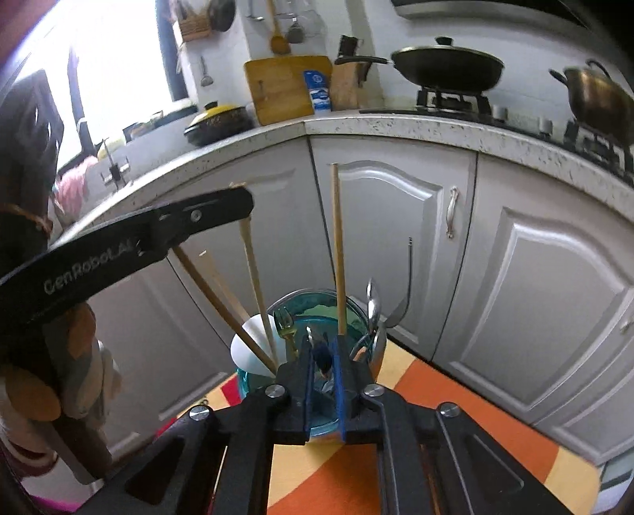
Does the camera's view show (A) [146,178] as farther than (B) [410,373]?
Yes

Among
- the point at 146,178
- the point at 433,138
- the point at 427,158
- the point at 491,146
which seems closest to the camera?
the point at 491,146

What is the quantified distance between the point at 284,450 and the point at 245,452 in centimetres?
24.1

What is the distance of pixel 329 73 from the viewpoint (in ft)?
2.37

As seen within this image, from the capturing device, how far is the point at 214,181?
19.38 inches

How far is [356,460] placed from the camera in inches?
8.49

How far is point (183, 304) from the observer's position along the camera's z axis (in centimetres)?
56.9

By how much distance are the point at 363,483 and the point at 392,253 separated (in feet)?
1.75

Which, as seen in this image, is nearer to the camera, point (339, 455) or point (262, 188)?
point (339, 455)

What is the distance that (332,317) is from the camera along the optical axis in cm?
22.7

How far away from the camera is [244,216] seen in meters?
0.13

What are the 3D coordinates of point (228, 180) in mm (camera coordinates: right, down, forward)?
(-215, -238, 513)

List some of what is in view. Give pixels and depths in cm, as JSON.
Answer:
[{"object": "white ladle", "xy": [243, 356], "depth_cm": 18.7}, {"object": "fork", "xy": [284, 323], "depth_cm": 21.6}, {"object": "jar", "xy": [305, 313], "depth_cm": 22.9}]

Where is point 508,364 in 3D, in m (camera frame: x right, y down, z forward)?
(0.486, 0.213, 0.461)

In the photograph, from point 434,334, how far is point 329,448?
0.53 m

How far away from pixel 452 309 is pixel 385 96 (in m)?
0.94

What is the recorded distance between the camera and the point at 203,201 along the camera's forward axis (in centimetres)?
10.4

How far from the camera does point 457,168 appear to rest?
1.143ft
